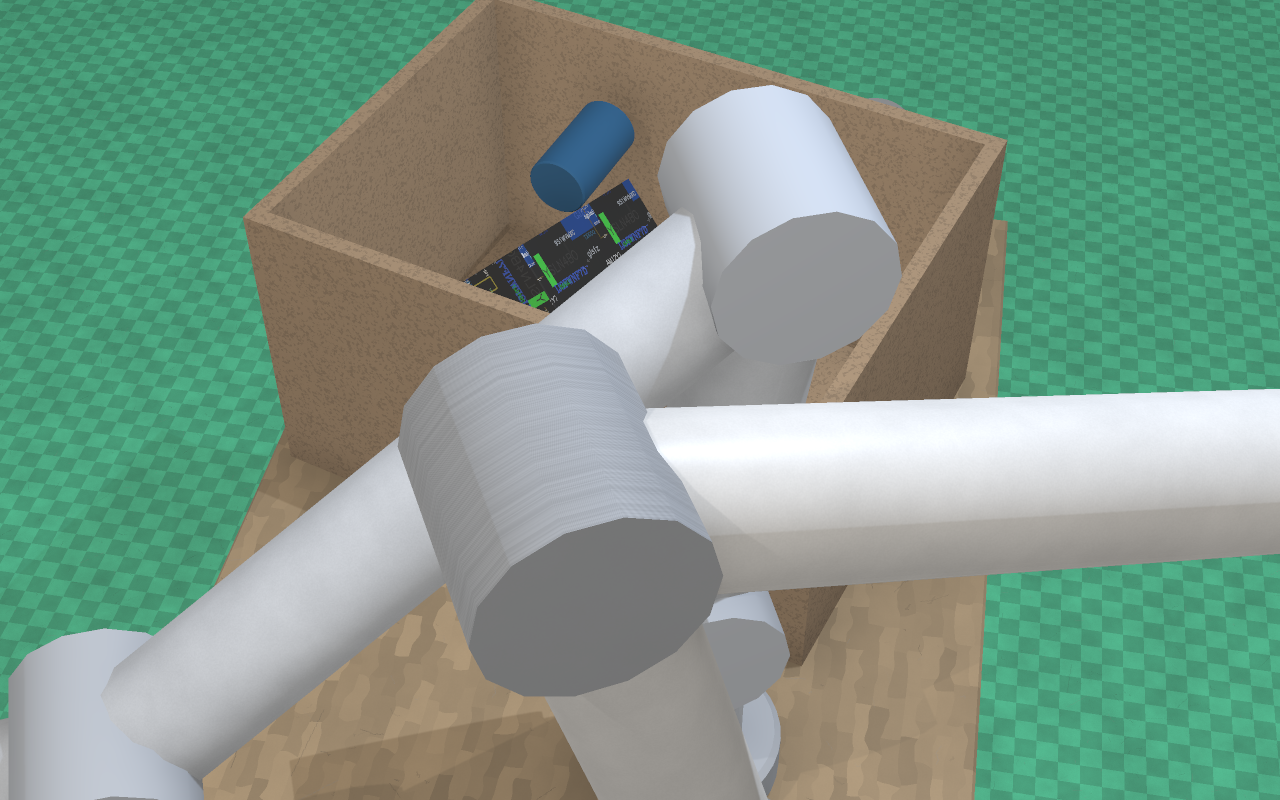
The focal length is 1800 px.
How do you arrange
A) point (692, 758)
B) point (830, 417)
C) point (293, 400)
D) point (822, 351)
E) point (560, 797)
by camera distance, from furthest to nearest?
point (293, 400) → point (560, 797) → point (822, 351) → point (692, 758) → point (830, 417)

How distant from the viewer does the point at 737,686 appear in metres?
0.983

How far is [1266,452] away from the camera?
2.279 ft

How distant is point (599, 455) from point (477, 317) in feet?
1.686

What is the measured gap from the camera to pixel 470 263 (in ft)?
4.654

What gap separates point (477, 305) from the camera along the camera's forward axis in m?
1.078

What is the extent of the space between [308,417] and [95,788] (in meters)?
0.487

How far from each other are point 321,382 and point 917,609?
42.6 centimetres

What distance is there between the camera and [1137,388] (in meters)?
2.362

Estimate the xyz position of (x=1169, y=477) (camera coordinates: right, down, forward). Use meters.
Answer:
(0.199, 0.029, 0.676)

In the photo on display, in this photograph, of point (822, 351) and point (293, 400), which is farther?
point (293, 400)

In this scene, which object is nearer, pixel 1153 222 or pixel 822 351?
pixel 822 351

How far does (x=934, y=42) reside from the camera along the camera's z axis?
9.611 feet

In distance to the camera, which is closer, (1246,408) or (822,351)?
(1246,408)

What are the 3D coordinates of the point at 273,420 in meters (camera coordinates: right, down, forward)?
(-0.474, 0.026, 2.322)

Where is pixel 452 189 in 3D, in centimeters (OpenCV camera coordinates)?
(-14.1, -15.8, 134.9)

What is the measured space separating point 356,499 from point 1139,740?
138.8cm

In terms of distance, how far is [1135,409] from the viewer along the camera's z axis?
2.259 feet

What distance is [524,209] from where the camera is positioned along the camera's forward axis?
1439 mm

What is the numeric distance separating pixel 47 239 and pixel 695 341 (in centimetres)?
199.8

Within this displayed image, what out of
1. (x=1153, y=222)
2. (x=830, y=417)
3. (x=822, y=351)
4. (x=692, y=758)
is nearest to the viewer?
(x=830, y=417)

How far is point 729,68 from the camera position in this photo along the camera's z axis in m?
1.247

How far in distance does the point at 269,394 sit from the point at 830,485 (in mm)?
1817
